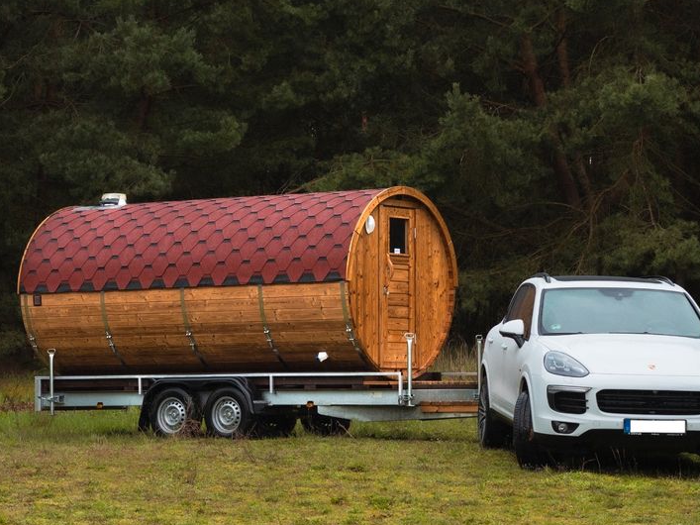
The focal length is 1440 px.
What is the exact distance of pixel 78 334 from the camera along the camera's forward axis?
759 inches

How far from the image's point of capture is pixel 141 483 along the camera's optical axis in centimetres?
1271

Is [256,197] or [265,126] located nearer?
[256,197]

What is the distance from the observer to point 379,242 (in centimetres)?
1844

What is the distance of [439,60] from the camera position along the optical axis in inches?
1433

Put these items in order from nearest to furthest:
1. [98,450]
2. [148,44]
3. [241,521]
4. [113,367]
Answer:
[241,521], [98,450], [113,367], [148,44]

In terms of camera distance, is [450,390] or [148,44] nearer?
[450,390]

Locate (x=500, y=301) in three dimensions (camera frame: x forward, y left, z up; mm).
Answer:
(37864, -3969, -1031)

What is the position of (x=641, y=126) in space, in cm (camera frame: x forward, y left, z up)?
(3193, -648, 303)

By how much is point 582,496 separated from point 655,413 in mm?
1587

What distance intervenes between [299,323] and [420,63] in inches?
833

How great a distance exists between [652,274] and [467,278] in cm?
445

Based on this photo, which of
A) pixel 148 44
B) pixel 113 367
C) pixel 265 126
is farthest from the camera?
pixel 265 126

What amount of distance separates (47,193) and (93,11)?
4.78 meters

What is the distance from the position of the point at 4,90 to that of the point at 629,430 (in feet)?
79.2

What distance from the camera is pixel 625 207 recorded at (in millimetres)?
34813

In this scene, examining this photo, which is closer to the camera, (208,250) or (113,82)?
(208,250)

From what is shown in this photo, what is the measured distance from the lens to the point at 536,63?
118 feet

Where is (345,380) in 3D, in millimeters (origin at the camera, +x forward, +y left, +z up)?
(17759, 61, -1460)

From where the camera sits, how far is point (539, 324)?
14.4 meters

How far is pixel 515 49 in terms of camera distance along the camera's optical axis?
35556 mm

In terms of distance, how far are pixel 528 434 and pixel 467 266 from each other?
968 inches

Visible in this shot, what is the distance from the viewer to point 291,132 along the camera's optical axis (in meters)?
39.5
